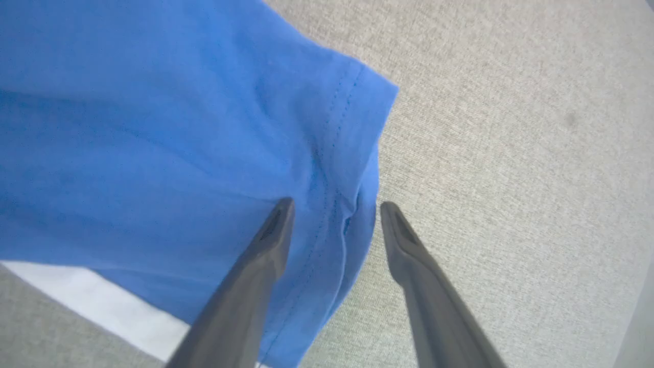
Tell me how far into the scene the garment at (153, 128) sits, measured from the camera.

approximately 9.6 centimeters

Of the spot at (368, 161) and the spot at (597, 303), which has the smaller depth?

the spot at (368, 161)

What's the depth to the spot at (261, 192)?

approximately 10.4 centimeters

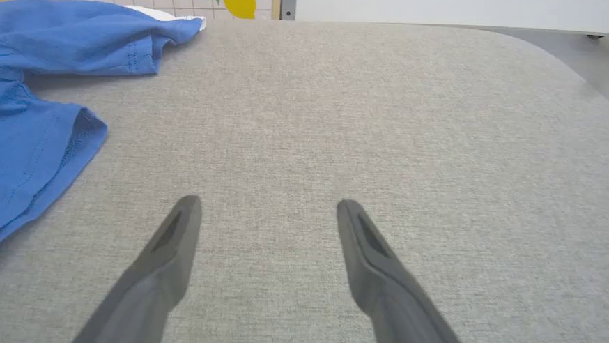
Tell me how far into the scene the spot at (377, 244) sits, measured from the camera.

approximately 9.2 centimeters

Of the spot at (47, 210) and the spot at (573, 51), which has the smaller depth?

the spot at (47, 210)

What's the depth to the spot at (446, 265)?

approximately 19.2 centimeters

